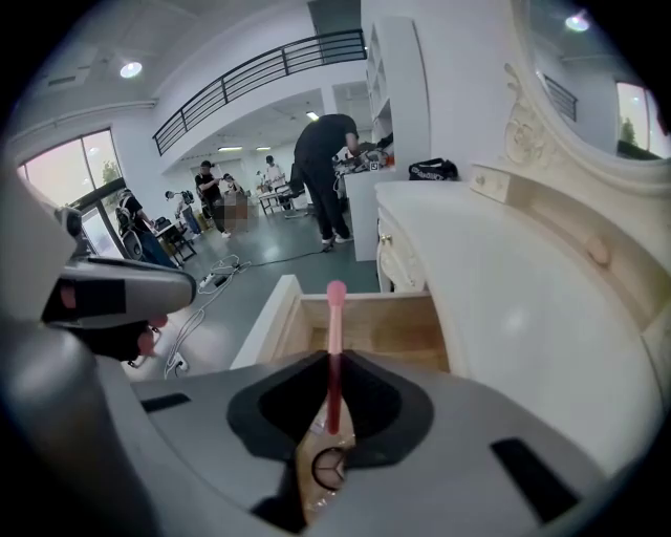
Relative to the camera, the slim pink-tipped makeup brush @ x=333, y=351 sits at a depth of 111 mm.
In camera coordinates, the spot at x=297, y=149 has a depth of 1133 mm.
The spot at x=314, y=190 is at a depth of 1389 mm.
The camera is separated from the spot at x=316, y=190 by 1364 mm.
In this image, the depth of the spot at x=210, y=197 is roughly 2299 mm.
The spot at x=371, y=202 has a depth from the camera of 1093 mm.
In the real scene, the spot at x=452, y=172 and the slim pink-tipped makeup brush @ x=333, y=351 are separated by 911 mm, point to point.
From where the picture was taken, the spot at x=452, y=172 is about 592 mm away.
